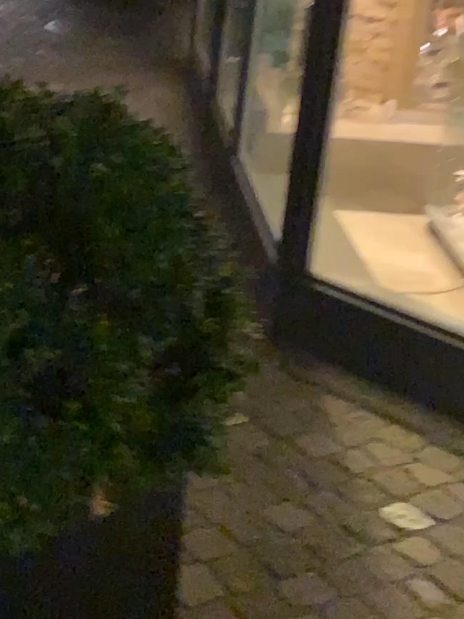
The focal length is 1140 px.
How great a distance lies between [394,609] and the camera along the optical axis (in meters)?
2.19

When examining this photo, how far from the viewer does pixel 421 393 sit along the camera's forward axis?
2910mm

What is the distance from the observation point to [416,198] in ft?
15.1

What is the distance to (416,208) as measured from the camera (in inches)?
178

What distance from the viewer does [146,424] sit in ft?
4.59

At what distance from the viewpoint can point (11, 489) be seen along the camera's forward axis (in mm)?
1303

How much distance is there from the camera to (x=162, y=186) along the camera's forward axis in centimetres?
150

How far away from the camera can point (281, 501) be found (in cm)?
250

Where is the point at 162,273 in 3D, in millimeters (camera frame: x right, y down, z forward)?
(-89, -46, 1456)

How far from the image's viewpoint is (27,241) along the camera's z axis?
4.50ft

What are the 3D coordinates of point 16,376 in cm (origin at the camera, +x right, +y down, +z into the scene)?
(-26, 8, 137)
